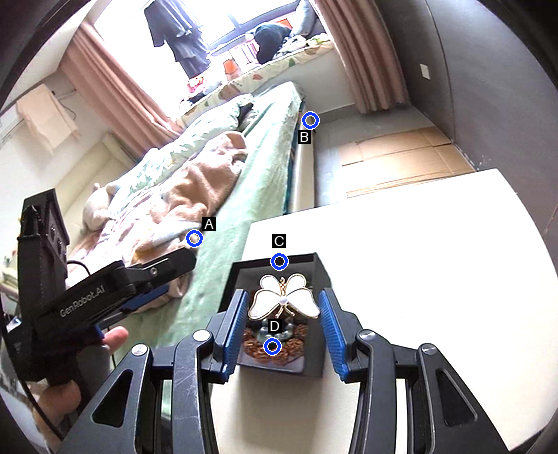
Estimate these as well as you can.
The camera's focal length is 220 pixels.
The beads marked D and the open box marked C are 8.7 centimeters apart.
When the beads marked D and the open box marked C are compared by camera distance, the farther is the open box.
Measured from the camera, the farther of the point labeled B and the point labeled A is the point labeled B.
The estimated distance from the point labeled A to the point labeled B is 131.5 centimeters.
